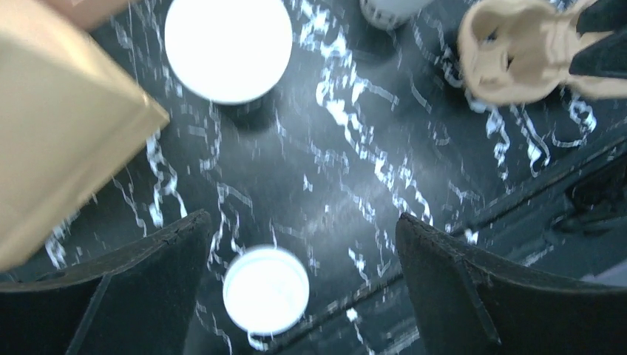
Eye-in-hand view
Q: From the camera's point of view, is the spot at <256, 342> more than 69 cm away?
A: No.
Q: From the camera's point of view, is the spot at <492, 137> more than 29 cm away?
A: Yes.
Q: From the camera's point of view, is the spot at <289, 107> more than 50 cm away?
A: No.
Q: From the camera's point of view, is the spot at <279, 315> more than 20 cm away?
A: Yes.
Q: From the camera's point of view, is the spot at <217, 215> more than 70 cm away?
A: No.
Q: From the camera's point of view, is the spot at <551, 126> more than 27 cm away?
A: Yes.
